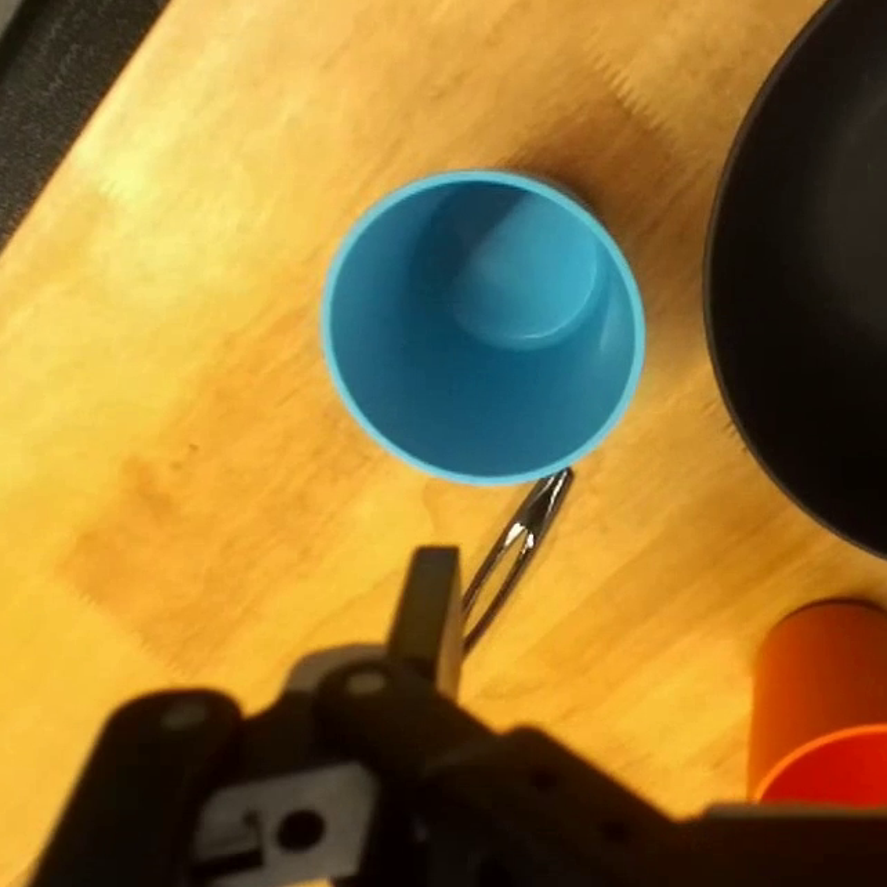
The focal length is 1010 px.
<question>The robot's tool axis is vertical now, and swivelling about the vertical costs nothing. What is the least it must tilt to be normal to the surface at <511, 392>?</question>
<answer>84°</answer>
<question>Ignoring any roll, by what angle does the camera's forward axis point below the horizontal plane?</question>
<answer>65°</answer>
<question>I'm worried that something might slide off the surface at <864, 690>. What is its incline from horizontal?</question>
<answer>80°</answer>
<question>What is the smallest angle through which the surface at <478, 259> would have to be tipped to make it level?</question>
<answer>3°</answer>
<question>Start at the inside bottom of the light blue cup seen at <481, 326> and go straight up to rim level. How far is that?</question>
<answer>82mm</answer>
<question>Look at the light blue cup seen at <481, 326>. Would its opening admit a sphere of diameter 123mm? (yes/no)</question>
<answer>no</answer>
